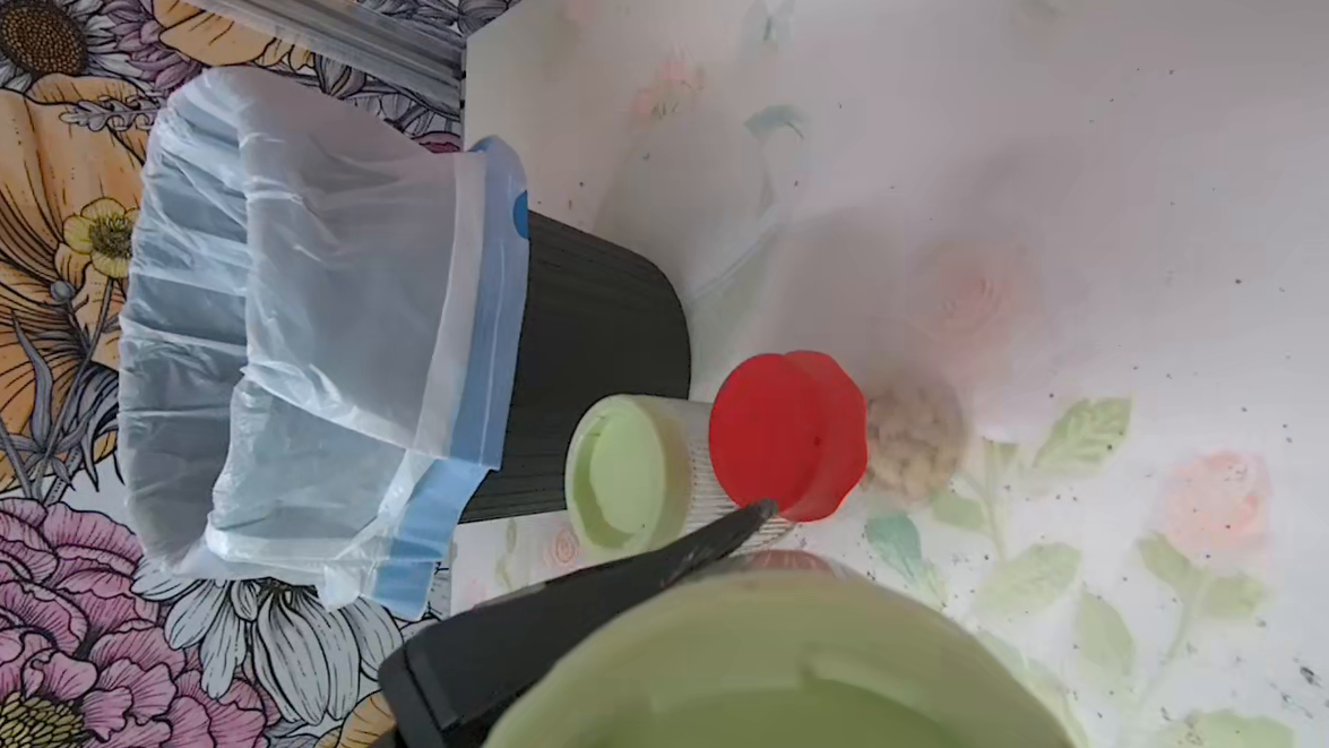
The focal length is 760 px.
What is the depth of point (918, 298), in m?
0.43
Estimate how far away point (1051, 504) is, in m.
0.37
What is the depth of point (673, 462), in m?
0.36
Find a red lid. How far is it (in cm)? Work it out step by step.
Location: (791, 450)
Endpoints: (709, 436), (865, 436)
Apparent size = 865 - 709 = 156 px
Physical size ~ 7.0 cm
Distance = focal length * physical size / apparent size = 760 * 7.0 / 156 = 34.1 cm
